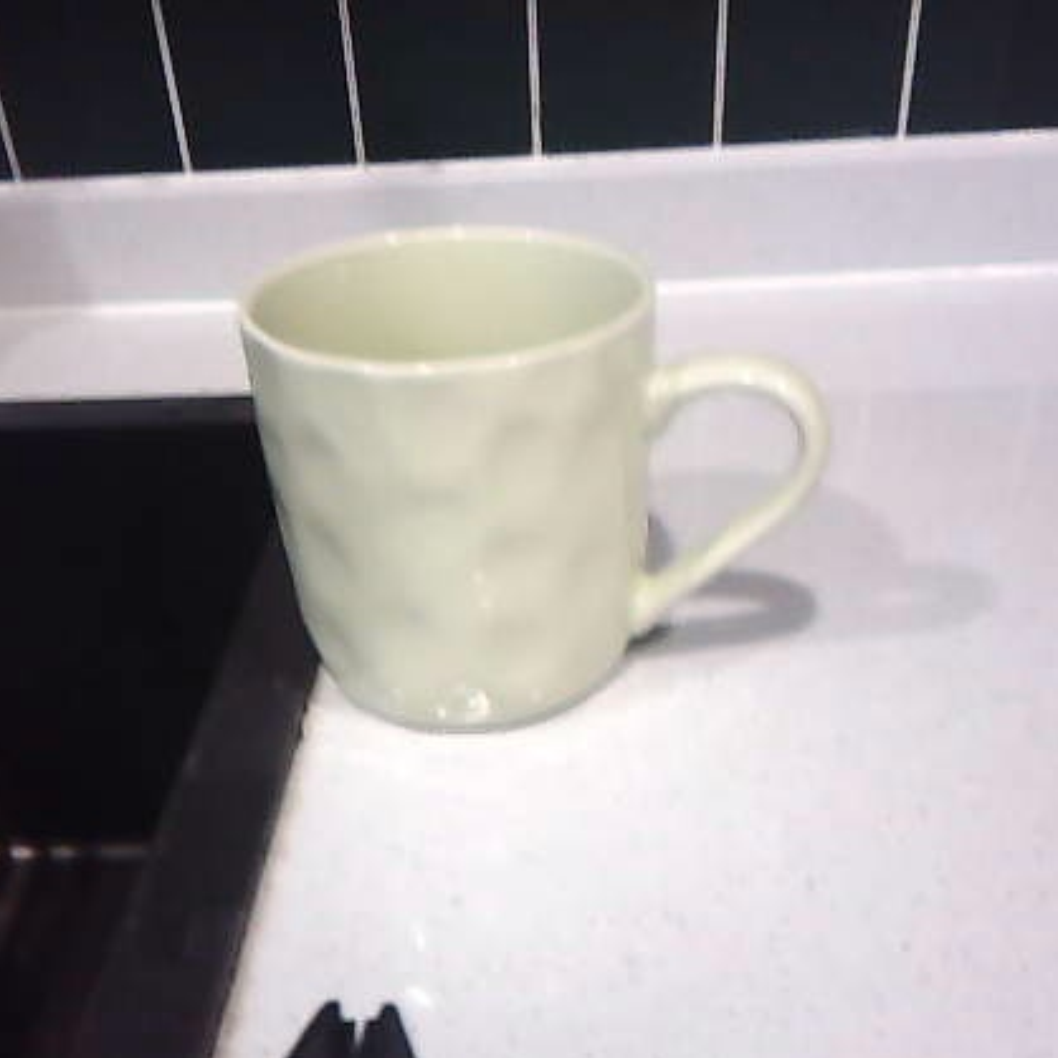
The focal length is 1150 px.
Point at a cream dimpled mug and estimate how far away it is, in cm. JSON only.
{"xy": [459, 482], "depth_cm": 22.6}
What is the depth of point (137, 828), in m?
0.510
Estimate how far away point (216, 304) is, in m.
0.527
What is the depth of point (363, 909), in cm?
22.7
